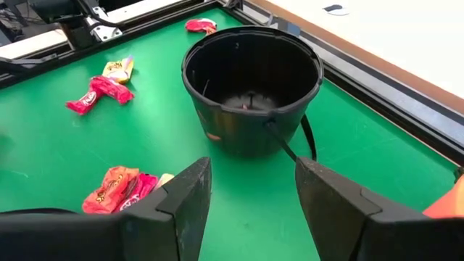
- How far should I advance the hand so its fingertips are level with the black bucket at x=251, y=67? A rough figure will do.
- 31 cm.
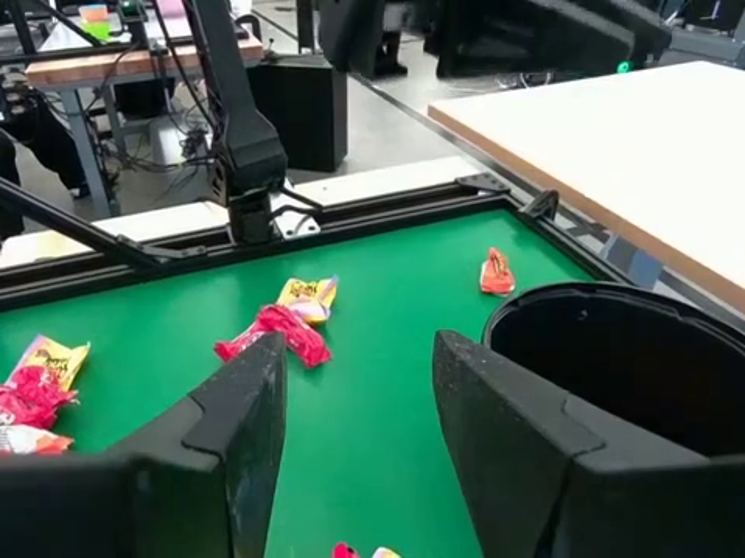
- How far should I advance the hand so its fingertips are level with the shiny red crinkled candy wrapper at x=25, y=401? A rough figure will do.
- 29 cm.
